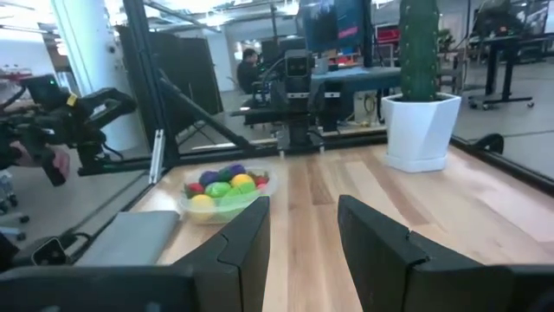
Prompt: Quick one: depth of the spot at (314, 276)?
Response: about 33.1cm

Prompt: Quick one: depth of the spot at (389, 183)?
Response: about 52.8cm

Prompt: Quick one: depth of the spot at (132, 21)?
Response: about 65.4cm

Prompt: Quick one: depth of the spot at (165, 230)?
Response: about 44.0cm

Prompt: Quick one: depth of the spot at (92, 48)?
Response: about 340.5cm

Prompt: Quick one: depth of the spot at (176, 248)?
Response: about 41.6cm

